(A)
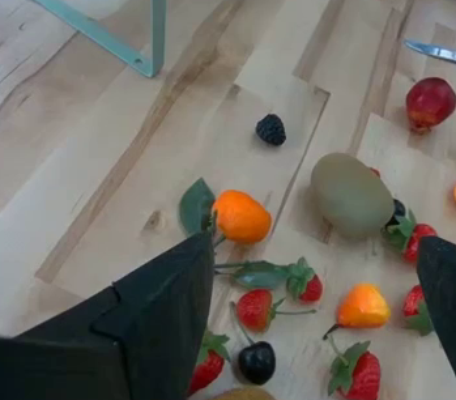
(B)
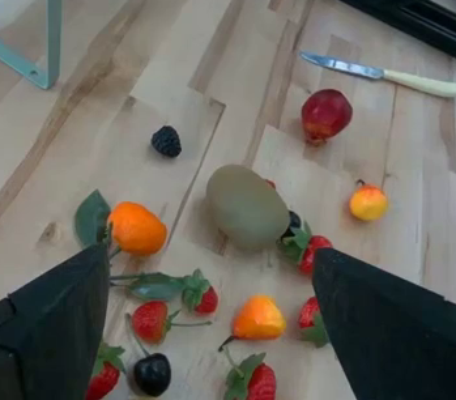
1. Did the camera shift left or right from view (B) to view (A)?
left
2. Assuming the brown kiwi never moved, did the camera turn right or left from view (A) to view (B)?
right
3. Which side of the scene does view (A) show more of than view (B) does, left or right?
left
